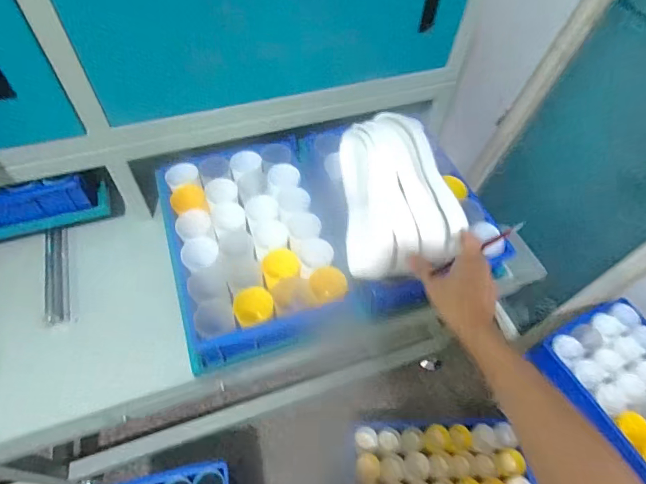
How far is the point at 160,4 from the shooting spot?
2.312ft

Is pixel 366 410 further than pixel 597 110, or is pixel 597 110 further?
pixel 366 410

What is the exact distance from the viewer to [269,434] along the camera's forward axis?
124.1 centimetres

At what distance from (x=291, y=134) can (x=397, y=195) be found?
37.3 cm

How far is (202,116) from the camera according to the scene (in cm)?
87.0

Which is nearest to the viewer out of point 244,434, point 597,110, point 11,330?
point 11,330

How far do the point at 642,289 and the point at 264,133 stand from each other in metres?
1.13

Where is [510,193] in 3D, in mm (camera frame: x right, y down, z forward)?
(616, -161, 1377)

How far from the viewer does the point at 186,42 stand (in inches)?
30.15

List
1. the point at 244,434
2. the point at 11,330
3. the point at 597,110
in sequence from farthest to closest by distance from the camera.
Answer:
the point at 244,434 → the point at 597,110 → the point at 11,330

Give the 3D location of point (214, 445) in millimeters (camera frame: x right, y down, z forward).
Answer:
(-319, 598, 1231)

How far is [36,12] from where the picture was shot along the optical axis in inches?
23.62

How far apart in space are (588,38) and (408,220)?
856mm

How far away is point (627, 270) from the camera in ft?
3.46

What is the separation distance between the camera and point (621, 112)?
42.38 inches

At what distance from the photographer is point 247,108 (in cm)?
90.6

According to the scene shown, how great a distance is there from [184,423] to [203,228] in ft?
2.49

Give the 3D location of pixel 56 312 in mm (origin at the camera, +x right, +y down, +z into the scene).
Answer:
(-514, 137, 809)

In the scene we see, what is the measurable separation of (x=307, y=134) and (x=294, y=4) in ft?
0.84

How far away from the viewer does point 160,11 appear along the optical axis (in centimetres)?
71.1

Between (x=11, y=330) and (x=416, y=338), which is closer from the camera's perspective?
(x=11, y=330)

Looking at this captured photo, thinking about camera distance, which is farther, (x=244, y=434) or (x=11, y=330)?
(x=244, y=434)

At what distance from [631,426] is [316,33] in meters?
1.04
